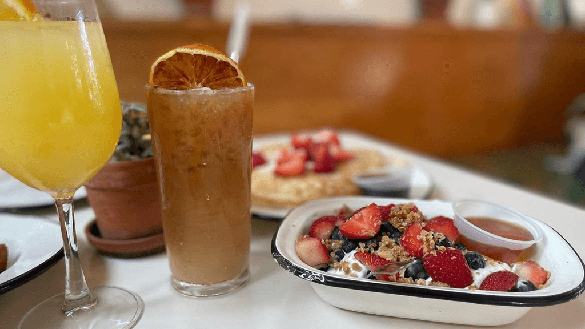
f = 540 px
The dried orange slice located at (195, 69) and the iced brown drink: which is the larger item?
(1) the iced brown drink
(2) the dried orange slice
Answer: (1)
Tell which is farther away: the dried orange slice located at (195, 69) or the terracotta plant pot.
(1) the dried orange slice
(2) the terracotta plant pot
Answer: (2)
Jaw opening for the iced brown drink?
(1) 6.6 centimeters
(2) 3.6 centimeters
(3) 2.0 centimeters
Answer: (1)
